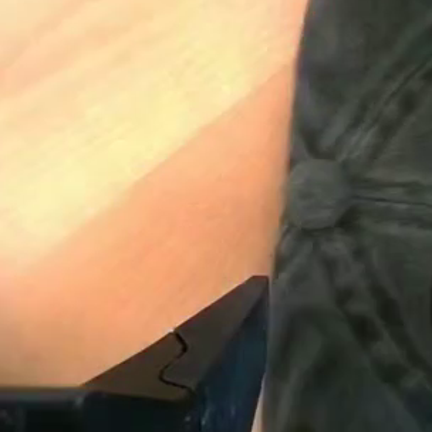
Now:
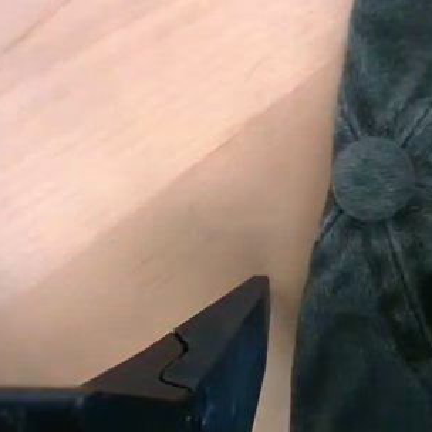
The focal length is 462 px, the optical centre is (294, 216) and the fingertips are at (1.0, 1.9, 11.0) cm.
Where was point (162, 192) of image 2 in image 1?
[127, 191]
